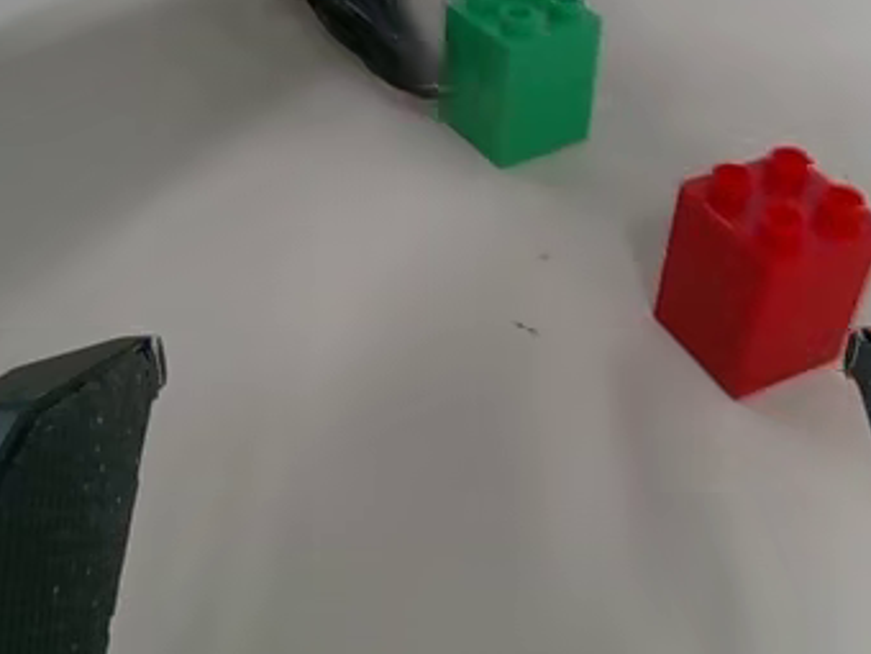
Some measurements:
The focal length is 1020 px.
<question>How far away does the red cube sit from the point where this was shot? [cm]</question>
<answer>20.4</answer>
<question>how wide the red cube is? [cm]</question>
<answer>4.3</answer>
